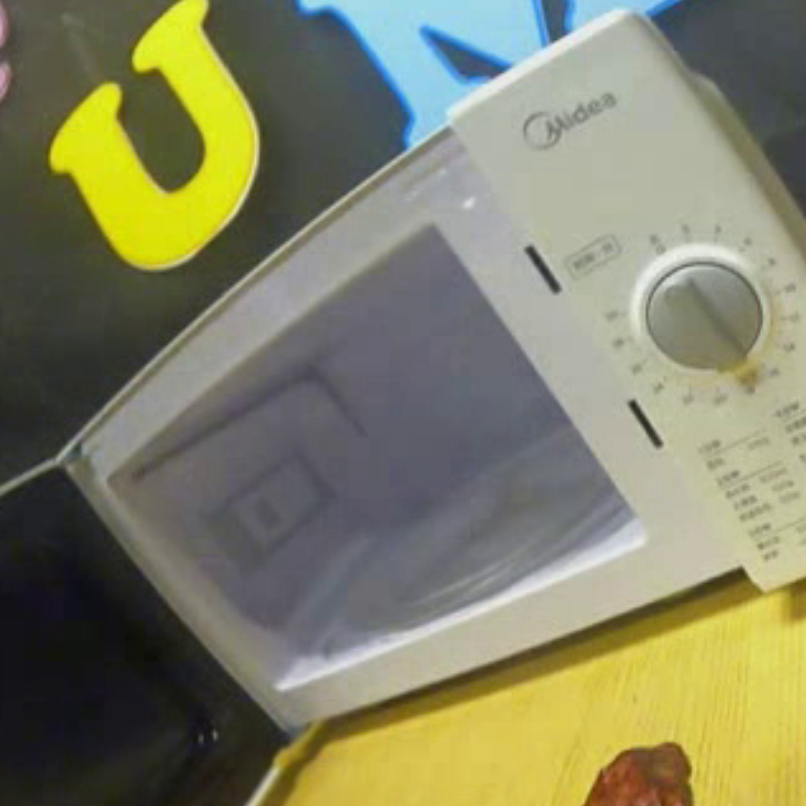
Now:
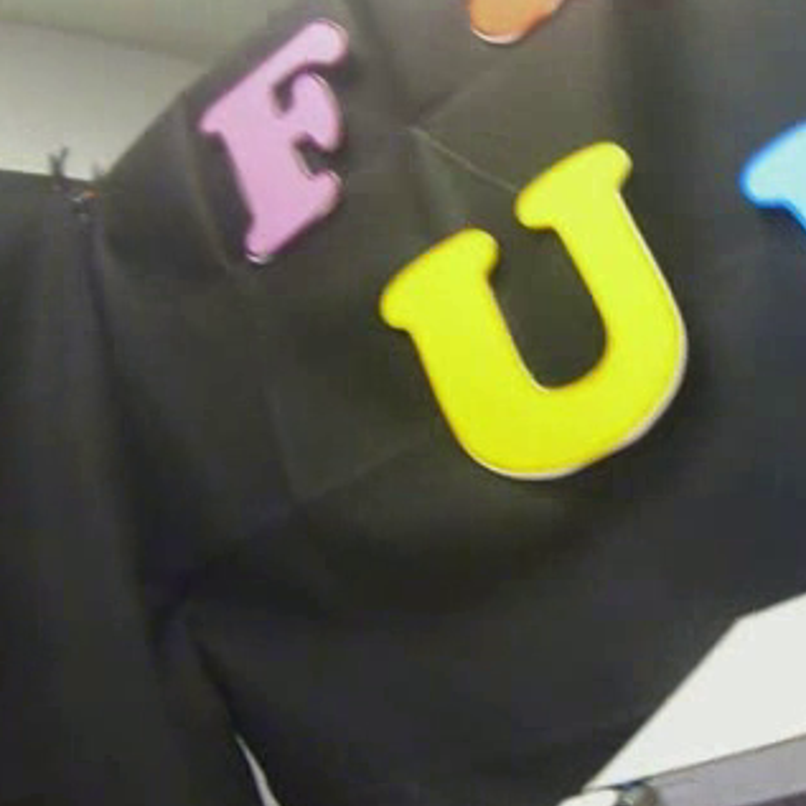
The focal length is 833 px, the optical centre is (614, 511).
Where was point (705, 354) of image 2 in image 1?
[281, 139]
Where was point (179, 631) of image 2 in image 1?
out of view
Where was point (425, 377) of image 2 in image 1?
[86, 207]
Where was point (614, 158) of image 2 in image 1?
[197, 3]
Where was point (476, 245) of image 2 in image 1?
[107, 94]
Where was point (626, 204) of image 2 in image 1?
[208, 36]
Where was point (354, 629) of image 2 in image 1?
[70, 431]
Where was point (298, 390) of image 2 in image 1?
[0, 244]
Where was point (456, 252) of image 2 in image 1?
[94, 104]
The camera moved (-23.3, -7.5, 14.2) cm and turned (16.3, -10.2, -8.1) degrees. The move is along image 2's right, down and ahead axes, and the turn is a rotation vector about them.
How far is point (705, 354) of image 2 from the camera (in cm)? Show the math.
Match in image 1: (281, 139)
Lens distortion: too large to triangulate
Depth: about 71.3 cm
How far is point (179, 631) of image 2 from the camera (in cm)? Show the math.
Match in image 1: out of view, so can't triangulate
Depth: about 92.4 cm
